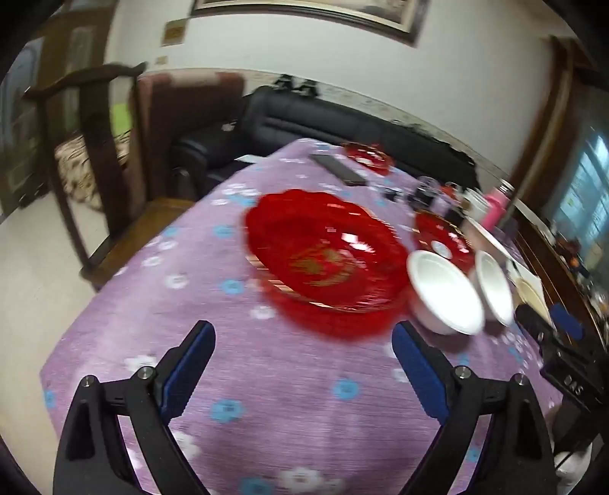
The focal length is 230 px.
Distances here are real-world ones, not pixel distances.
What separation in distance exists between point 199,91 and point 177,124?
24.7cm

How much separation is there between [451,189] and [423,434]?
51.36 inches

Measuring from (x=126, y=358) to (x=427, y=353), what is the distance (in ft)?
0.68

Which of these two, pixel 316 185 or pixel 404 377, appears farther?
pixel 316 185

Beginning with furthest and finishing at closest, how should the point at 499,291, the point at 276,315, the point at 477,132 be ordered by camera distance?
the point at 477,132 > the point at 499,291 > the point at 276,315

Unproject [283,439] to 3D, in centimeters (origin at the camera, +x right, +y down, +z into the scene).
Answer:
(-1.5, 13.4, 13.3)

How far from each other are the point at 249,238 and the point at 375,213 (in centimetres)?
28.1

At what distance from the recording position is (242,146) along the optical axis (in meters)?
1.37

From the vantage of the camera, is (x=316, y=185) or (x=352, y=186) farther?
(x=352, y=186)

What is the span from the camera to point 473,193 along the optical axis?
1.603 feet

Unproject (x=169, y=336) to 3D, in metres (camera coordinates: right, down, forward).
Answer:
(-0.114, 0.068, 0.167)

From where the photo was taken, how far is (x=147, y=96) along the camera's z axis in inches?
28.40

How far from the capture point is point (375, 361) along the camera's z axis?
205 millimetres

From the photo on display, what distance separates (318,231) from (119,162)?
24.43 inches

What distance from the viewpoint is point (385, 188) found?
1.832 feet

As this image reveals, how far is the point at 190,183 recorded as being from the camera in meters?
1.20

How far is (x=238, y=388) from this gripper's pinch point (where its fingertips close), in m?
0.09

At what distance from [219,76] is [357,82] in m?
0.98

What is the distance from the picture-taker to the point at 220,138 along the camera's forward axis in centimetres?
120.6

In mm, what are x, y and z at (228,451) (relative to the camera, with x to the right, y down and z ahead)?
(-53, 136, 114)

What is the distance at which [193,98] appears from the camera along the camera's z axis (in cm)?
101.4

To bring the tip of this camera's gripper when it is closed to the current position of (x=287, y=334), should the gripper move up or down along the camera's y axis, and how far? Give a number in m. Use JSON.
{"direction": "down", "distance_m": 0.037}

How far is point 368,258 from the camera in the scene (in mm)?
293

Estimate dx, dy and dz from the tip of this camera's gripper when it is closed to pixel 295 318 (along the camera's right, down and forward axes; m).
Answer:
(-0.008, 0.025, 0.089)

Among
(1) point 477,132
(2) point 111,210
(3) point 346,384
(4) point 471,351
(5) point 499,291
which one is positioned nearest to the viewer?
(3) point 346,384

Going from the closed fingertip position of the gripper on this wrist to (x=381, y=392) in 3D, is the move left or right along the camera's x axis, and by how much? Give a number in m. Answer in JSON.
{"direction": "right", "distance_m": 0.072}

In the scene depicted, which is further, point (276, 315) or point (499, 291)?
point (499, 291)
